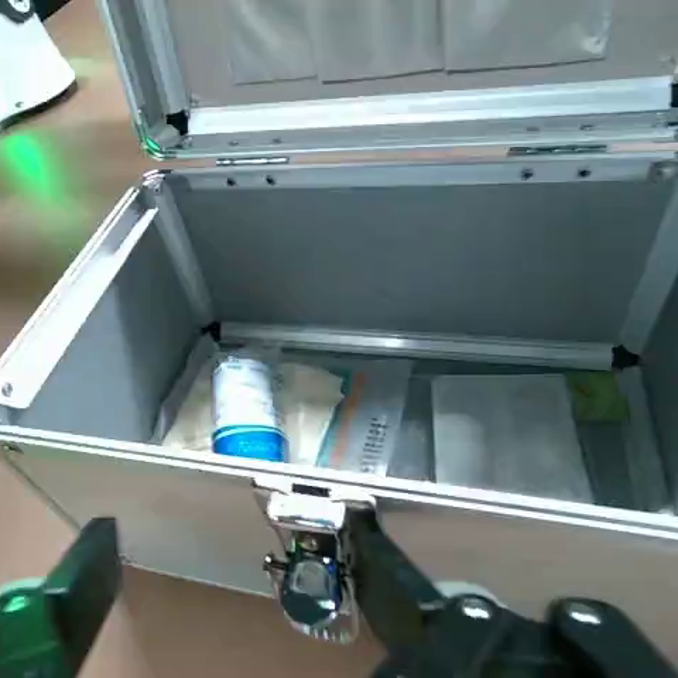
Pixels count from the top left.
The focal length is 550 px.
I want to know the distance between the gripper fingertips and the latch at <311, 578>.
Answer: 2.3 cm.
